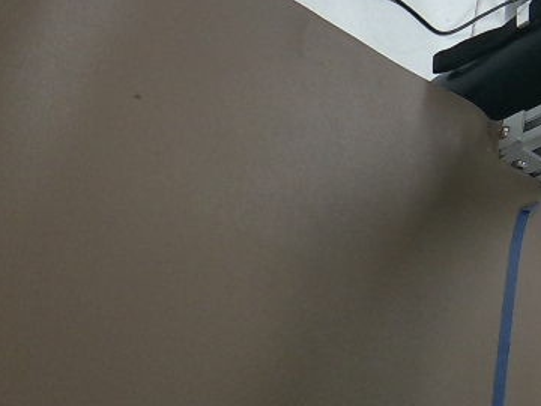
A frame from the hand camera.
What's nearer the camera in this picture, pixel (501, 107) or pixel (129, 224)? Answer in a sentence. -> Measured from the camera, the closer of pixel (501, 107) and pixel (129, 224) is pixel (129, 224).
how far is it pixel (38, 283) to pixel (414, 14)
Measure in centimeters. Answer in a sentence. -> Pixel (414, 14) lies at a distance from pixel (38, 283) of about 46.2 centimetres.
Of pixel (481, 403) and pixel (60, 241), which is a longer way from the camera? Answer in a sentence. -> Looking at pixel (481, 403) and pixel (60, 241), the one further back is pixel (481, 403).
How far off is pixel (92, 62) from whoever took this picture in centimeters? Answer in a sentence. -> In this image, the depth of pixel (92, 62) is roughly 38.0 centimetres.
